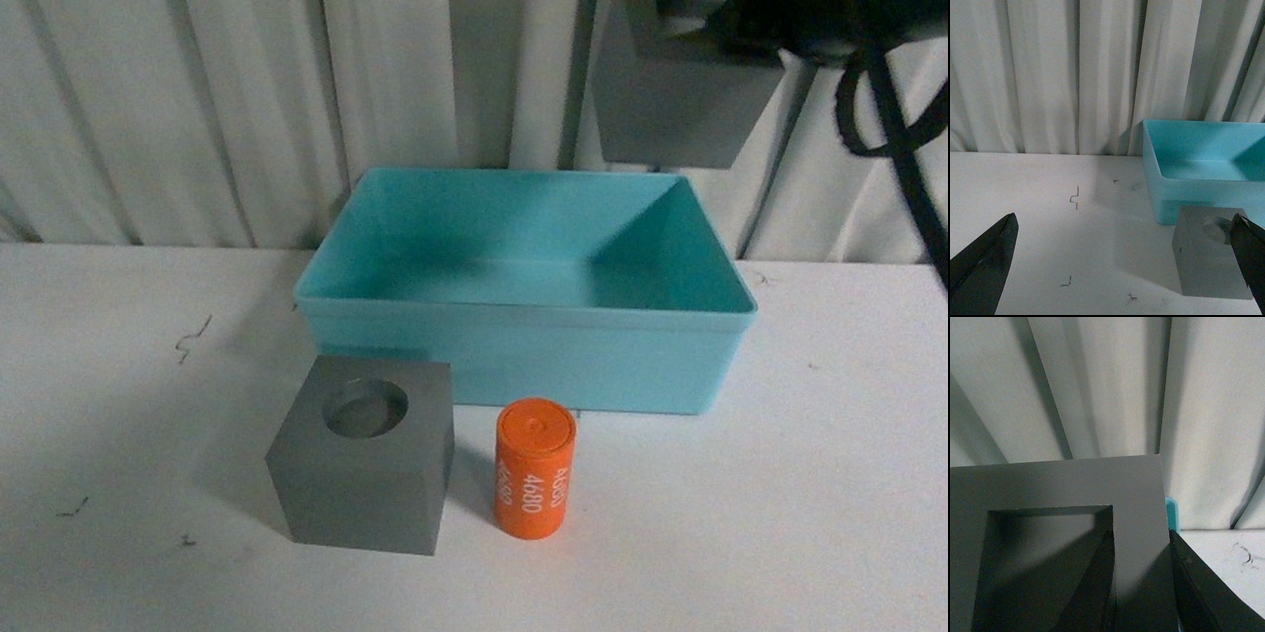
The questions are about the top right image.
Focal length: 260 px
What's the distance from my viewpoint to the surface at (1076, 160)? Report lengths in millimetres. about 642 mm
Determine the distance from the surface at (1076, 160) to the surface at (1065, 175). Report lengths in millimetres. about 68 mm
Tell me how far into the scene the surface at (1065, 175) sits, measured from the camera. Report lengths in millimetres. about 586 mm
